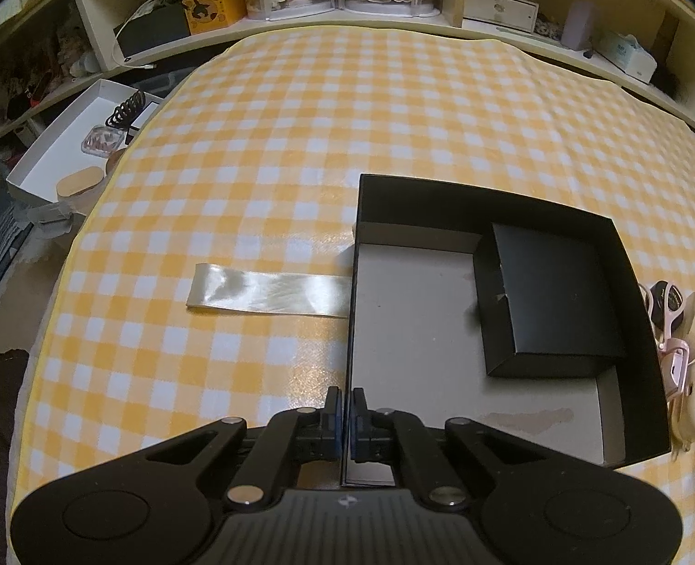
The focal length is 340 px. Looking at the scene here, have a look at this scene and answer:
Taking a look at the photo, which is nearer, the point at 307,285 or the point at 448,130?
the point at 307,285

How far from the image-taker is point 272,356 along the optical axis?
0.215 m

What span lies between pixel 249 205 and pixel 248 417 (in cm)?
16.9

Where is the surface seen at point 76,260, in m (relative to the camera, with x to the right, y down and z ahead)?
(-0.246, -0.027, 0.241)

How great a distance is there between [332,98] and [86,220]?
293mm

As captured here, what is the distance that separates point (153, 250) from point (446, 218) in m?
0.228

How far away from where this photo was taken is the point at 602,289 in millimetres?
199

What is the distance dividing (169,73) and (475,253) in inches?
26.64

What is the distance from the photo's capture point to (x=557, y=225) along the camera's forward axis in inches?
8.53

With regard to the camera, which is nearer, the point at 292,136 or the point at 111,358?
the point at 111,358

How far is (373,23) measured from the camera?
0.466 m

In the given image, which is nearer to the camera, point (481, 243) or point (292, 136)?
point (481, 243)

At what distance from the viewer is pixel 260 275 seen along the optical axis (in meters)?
0.242

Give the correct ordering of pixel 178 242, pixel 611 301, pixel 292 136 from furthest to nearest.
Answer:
pixel 292 136 → pixel 178 242 → pixel 611 301

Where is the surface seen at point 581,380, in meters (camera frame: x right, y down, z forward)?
(0.175, 0.069, 0.205)

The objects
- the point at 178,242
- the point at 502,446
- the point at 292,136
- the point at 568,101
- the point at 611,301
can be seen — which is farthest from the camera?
the point at 568,101

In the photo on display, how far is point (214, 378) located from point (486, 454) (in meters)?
0.182

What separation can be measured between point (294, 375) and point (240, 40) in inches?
23.97

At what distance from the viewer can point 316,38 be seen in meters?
0.442

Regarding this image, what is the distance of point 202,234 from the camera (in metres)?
0.259

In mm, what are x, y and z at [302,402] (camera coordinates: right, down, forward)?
(-28, 73, 201)

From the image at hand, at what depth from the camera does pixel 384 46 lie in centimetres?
42.8

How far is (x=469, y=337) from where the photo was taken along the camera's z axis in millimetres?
222
